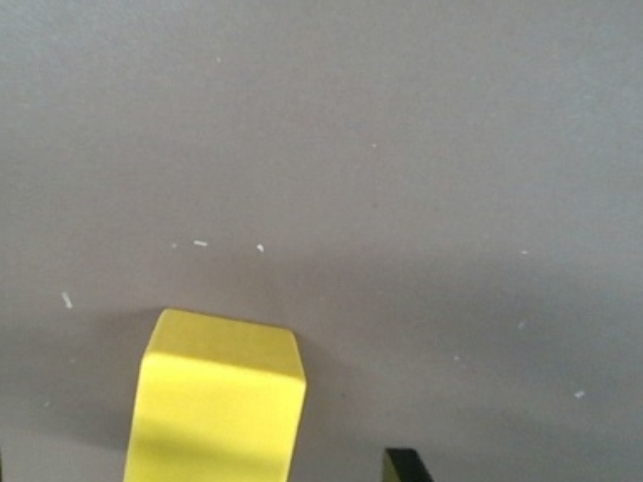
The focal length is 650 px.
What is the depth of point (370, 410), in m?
0.243
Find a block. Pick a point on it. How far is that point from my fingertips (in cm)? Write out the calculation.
Where the fingertips would meet: pixel (198, 464), depth ≈ 16.4 cm
Block: pixel (215, 413), depth ≈ 19.6 cm
Forward = object depth − fingertip depth = 19.6 − 16.4 = 3.2 cm
Right of the fingertips ≈ 0.3 cm
Down from the fingertips ≈ -0.4 cm
Straight-line distance = √(forward² + right² + down²) = √(3.2² + 0.3² + (-0.4)²) = 3.2 cm
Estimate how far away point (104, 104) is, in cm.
22.6
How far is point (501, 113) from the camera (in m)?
0.223
